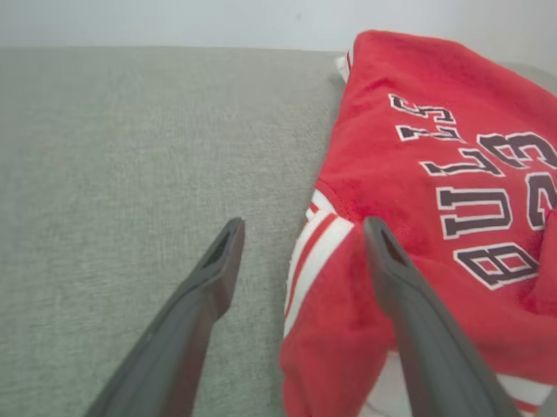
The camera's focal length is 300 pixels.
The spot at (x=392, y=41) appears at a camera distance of 24.7 cm.
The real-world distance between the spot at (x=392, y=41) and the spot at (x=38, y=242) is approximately 28.6 cm.
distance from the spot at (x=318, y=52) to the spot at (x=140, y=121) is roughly 24.7 cm
